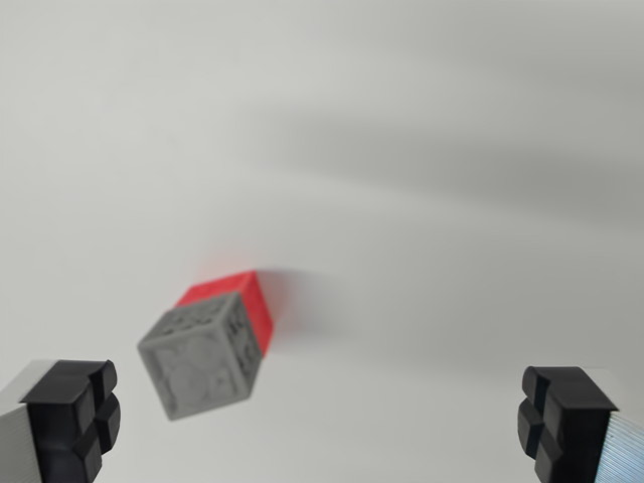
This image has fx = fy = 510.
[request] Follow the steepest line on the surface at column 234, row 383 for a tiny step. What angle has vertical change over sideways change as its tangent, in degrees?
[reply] 3 deg
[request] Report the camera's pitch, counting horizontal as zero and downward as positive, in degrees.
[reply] 76 deg
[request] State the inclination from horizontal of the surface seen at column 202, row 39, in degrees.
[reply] 0 deg
